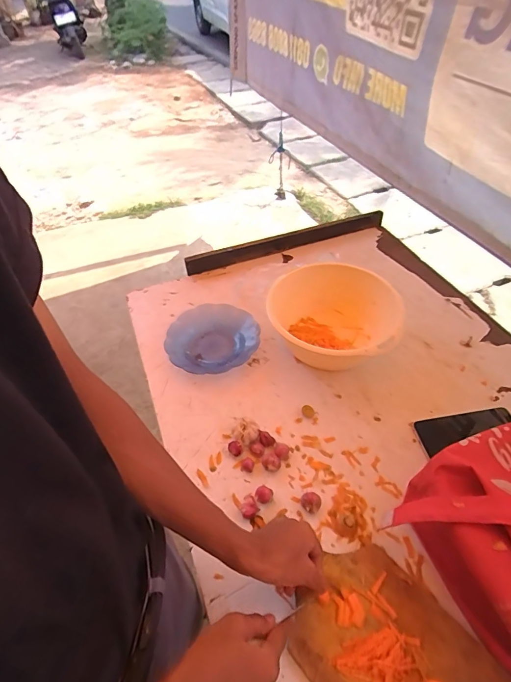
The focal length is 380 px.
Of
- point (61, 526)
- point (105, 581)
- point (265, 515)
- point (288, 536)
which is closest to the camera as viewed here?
point (61, 526)

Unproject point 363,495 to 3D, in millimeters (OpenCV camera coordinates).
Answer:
(159, 228, 568)

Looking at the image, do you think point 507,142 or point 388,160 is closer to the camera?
point 507,142

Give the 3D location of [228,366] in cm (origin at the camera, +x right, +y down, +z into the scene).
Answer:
(-4.9, 4.6, 70.6)

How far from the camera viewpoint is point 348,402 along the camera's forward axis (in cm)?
67.9

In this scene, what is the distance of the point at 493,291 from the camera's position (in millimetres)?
2382

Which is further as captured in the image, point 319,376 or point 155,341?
point 155,341

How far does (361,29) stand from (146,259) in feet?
5.423

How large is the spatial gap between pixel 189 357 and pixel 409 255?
609 mm

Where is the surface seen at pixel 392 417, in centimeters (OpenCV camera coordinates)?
(23.4, 13.1, 65.6)

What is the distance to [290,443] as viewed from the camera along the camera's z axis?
0.630m

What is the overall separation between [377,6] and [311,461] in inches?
52.18

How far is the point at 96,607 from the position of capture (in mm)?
249

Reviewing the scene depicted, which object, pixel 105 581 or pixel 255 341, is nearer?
pixel 105 581

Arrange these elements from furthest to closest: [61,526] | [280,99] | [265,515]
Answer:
[280,99], [265,515], [61,526]

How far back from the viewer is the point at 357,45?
127.8 cm

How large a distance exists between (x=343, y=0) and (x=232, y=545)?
1605 millimetres

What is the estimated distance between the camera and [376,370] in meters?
0.720

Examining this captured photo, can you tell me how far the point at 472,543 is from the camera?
411mm

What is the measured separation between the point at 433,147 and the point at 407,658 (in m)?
1.159

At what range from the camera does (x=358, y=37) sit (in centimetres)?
126.6

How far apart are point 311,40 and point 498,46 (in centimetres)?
84.4

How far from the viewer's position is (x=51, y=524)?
222mm
